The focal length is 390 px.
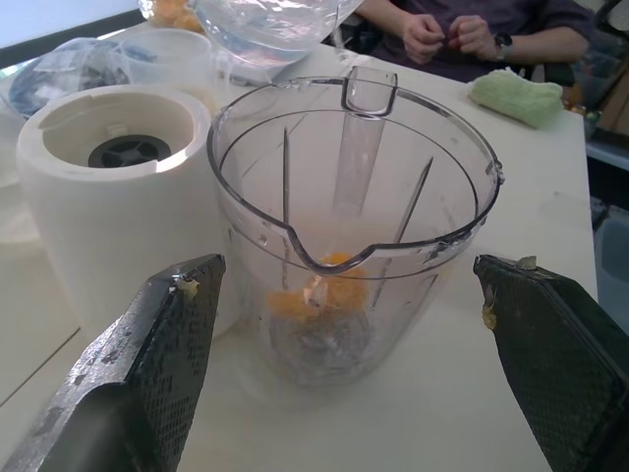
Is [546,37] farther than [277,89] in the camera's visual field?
Yes

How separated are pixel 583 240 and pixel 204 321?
46.0 centimetres

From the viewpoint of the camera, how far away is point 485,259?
0.094 metres

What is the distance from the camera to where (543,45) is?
0.912 metres

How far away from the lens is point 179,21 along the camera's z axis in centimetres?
67.1

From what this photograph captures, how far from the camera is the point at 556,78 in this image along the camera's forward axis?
2.961ft

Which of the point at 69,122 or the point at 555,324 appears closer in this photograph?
the point at 555,324

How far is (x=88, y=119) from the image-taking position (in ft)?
0.761

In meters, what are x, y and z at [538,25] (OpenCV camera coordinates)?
(0.579, -0.547, 0.978)

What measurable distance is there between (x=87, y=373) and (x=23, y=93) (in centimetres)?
59.7

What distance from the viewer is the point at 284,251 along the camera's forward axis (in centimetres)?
13.8

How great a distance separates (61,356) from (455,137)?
0.303m

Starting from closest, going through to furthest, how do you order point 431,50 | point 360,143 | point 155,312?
point 155,312 < point 360,143 < point 431,50

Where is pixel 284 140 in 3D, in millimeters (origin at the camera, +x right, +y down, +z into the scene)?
(-17, -57, 227)

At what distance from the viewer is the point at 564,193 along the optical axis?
18.59 inches

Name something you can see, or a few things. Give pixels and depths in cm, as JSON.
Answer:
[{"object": "green cloth", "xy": [520, 97], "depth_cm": 57.9}]

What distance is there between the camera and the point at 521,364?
0.080 m

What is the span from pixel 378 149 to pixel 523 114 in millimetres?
454
